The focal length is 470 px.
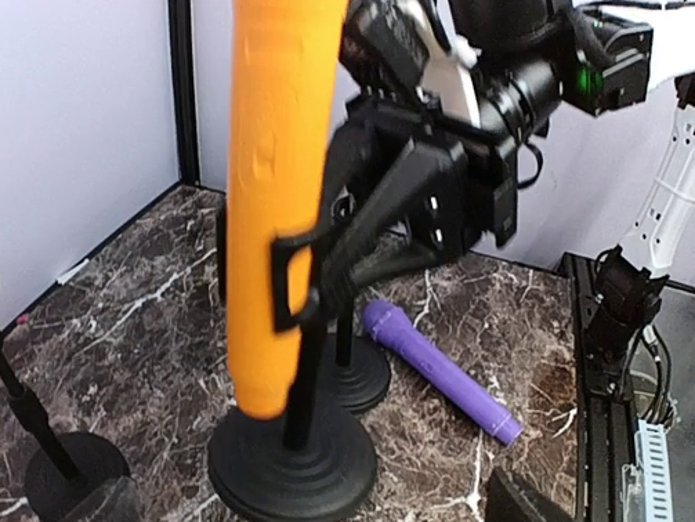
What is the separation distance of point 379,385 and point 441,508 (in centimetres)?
15.1

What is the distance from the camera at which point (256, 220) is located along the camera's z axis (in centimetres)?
15.6

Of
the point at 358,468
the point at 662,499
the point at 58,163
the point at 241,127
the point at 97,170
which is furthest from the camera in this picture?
the point at 97,170

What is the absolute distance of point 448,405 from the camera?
506 mm

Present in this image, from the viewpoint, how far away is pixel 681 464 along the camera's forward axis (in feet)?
1.43

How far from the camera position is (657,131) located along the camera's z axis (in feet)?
2.02

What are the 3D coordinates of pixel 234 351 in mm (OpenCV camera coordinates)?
(-47, 38, 191)

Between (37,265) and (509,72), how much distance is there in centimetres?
64.1

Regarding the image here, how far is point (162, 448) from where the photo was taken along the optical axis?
42.4 centimetres

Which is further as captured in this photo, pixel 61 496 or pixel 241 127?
pixel 61 496

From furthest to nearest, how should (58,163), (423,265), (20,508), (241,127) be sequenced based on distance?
(58,163), (20,508), (423,265), (241,127)

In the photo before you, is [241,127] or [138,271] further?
[138,271]

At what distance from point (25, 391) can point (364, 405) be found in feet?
1.08

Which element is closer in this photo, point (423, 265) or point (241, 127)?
point (241, 127)

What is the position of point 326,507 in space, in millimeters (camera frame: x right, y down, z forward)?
(-11, 162, 283)

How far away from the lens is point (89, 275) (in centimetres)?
61.5

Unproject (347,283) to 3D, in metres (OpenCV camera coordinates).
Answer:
(0.000, 0.010, 0.202)

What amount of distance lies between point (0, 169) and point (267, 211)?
0.52 metres

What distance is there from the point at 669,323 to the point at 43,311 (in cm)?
93.2

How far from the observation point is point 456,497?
0.41m

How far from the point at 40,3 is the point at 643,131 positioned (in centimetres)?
87.2

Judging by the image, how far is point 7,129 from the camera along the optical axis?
466 mm

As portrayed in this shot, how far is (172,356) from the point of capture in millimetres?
522
